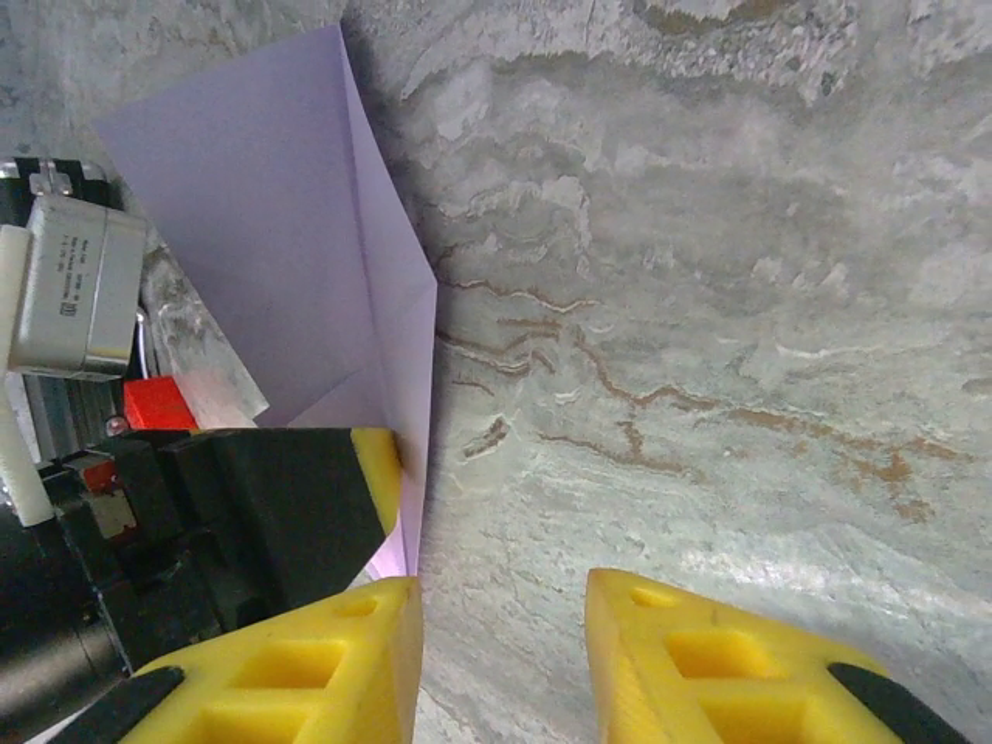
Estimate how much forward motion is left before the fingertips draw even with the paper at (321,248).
134 millimetres
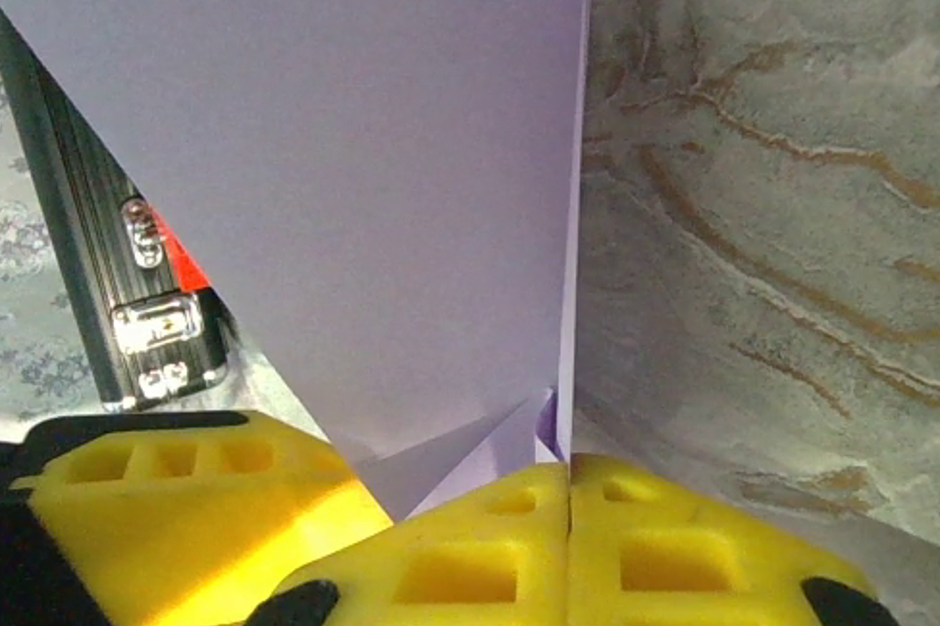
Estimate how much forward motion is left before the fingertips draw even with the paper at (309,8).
25 millimetres
